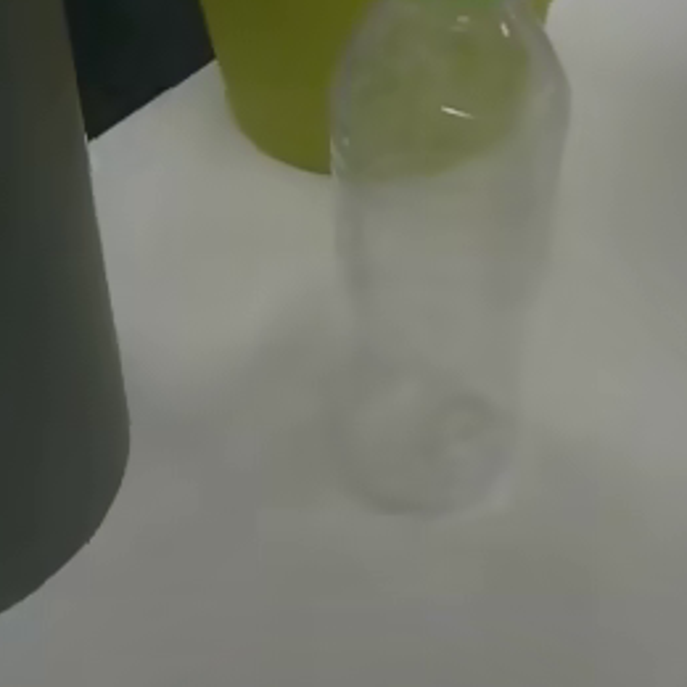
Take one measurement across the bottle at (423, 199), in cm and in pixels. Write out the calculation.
True size ~ 6.0 cm
Edges: (336, 199), (553, 199)
Apparent size = 553 - 336 = 217 px
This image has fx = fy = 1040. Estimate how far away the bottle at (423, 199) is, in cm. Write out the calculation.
Depth = focal length * true size / apparent size = 1040 * 6.0 / 217 = 28.8 cm
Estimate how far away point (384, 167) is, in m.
0.26
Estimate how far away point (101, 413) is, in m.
0.35
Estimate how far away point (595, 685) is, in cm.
33.2
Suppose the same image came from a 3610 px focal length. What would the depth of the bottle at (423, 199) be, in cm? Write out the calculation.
Depth = focal length * true size / apparent size = 3610 * 6.0 / 217 = 99.8 cm
